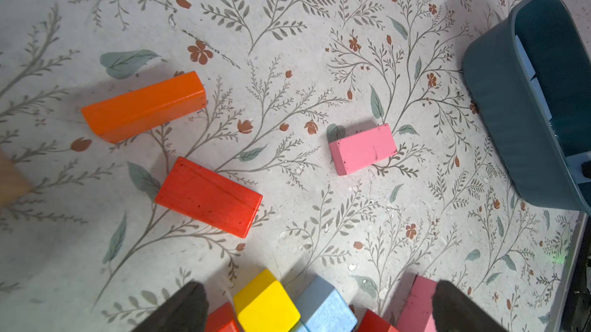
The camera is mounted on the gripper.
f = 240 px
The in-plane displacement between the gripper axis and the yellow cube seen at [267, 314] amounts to 3.6 cm left and 6.4 cm down.
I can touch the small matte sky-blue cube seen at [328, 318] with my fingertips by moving 0.3 cm right, 8.1 cm down and 4.0 cm forward.
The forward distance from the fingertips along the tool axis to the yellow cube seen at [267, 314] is 3.2 cm.
